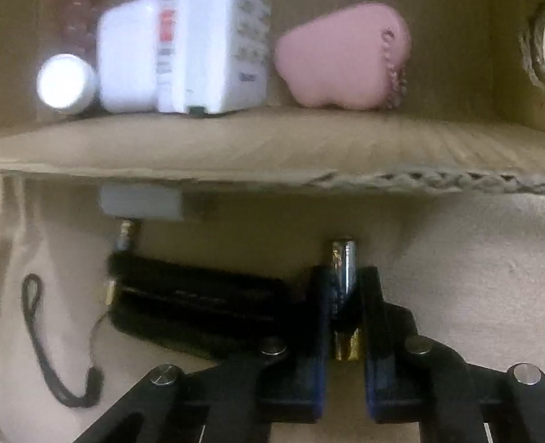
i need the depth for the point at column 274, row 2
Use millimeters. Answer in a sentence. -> The camera is separated from the point at column 274, row 2 by 125 mm.
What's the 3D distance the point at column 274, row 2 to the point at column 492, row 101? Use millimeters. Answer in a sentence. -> The Euclidean distance from the point at column 274, row 2 to the point at column 492, row 101 measures 96 mm.
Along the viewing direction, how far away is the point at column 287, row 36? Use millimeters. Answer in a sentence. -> The estimated depth of the point at column 287, row 36 from the camera is 115 mm.
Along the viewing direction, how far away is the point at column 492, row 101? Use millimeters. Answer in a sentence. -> Judging by eye, the point at column 492, row 101 is 106 mm from the camera.
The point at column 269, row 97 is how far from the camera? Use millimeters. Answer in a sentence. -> Relative to the camera, the point at column 269, row 97 sits at a depth of 132 mm.
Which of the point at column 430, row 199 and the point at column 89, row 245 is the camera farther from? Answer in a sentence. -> Ranking the point at column 430, row 199 and the point at column 89, row 245 by depth, the farther comes out as the point at column 89, row 245.
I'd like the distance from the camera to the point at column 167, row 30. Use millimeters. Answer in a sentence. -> Along the camera's viewing axis, the point at column 167, row 30 is 130 mm out.
